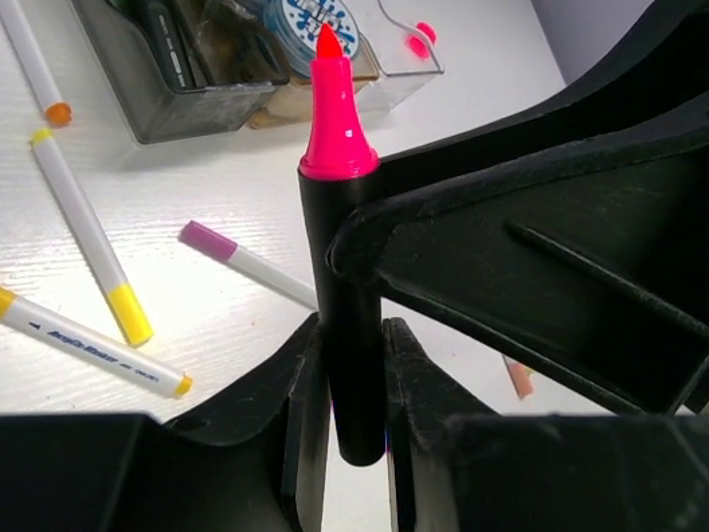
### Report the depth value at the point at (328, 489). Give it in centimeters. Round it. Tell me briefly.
I'd estimate 9 cm.

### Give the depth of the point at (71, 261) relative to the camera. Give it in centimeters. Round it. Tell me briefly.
27 cm from the camera.

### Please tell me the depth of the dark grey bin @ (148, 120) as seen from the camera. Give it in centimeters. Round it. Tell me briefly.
Its depth is about 30 cm.

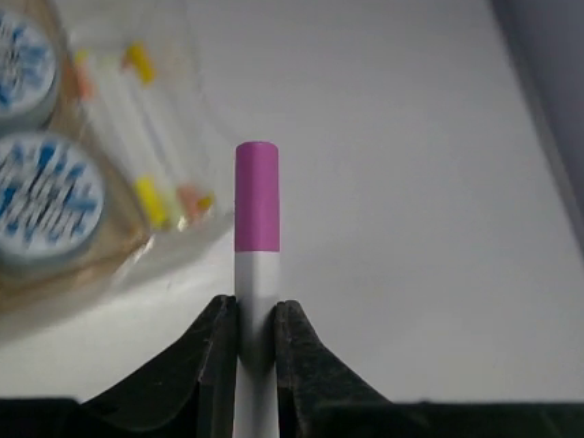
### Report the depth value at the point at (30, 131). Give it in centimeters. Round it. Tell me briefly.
I'd estimate 26 cm.

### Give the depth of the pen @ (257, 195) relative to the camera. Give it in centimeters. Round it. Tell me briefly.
15 cm from the camera.

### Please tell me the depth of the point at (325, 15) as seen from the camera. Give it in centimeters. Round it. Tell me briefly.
Its depth is about 48 cm.

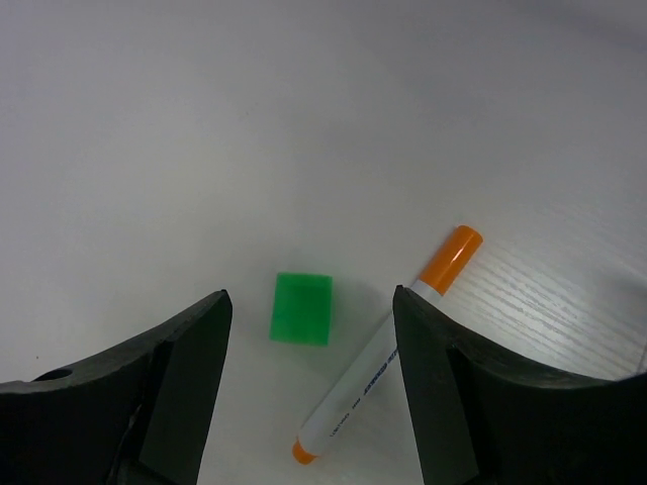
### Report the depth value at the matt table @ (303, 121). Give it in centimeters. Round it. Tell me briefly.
I'd estimate 20 cm.

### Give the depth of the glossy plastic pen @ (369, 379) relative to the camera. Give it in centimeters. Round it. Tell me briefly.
17 cm from the camera.

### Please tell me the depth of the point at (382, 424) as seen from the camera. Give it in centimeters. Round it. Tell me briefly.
Its depth is about 17 cm.

